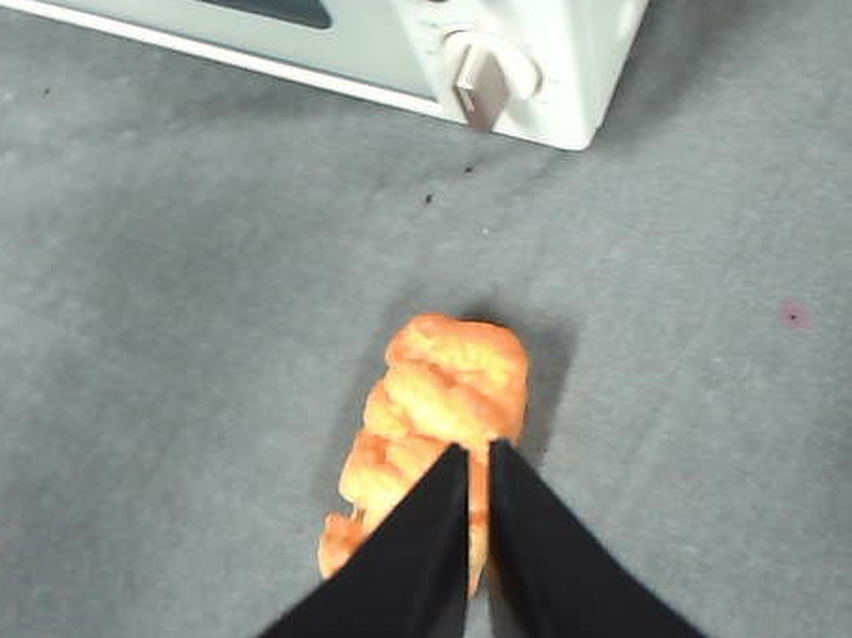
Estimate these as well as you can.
The estimated depth of the bread located at (431, 410) from the camera is 301 millimetres.
The arm's lateral step to align the jaws with the bread located at (431, 410) is 16 millimetres to the left.
